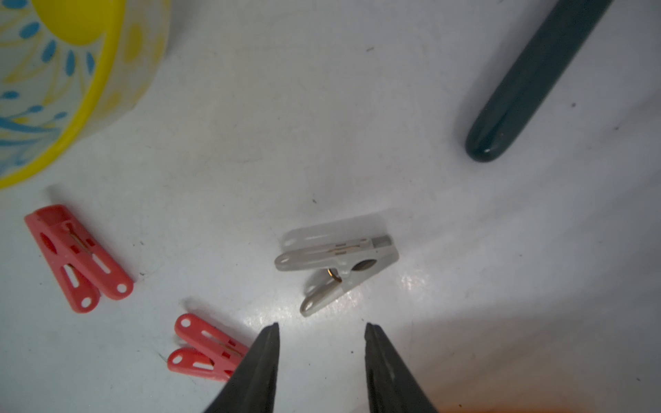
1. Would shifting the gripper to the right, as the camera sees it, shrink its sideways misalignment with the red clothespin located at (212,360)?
no
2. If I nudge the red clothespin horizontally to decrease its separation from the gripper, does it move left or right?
right
